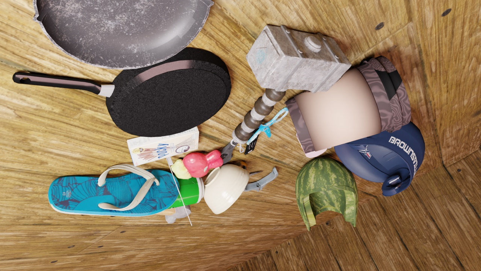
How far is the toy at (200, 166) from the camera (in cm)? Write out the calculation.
Opposite edges: (171, 167), (223, 162)
Physical span across the line of sight ≈ 13.2 cm
Apparent span = √((223 − 171)² + (167 − 162)²) = 52 px
Focal length ≈ 340 px
Distance from the camera = focal length × physical span / apparent span = 340 × 13.2 / 52 = 86.3 cm
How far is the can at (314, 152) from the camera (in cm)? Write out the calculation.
Opposite edges: (295, 134), (326, 149)
Physical span across the line of sight ≈ 9.9 cm
Apparent span = √((326 − 295)² + (149 − 134)²) = 34 px
Distance from the camera = focal length × physical span / apparent span = 340 × 9.9 / 34 = 99.0 cm
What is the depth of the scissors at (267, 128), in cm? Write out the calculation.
Opposite edges: (246, 144), (287, 108)
Physical span across the line of sight ≈ 13.1 cm
Apparent span = √((287 − 246)² + (144 − 108)²) = 55 px
Distance from the camera = focal length × physical span / apparent span = 340 × 13.1 / 55 = 81.0 cm
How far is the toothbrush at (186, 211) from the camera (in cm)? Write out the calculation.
Opposite edges: (169, 156), (178, 217)
Physical span across the line of sight ≈ 14.1 cm
Apparent span = √((178 − 169)² + (217 − 156)²) = 62 px
Distance from the camera = focal length × physical span / apparent span = 340 × 14.1 / 62 = 77.3 cm
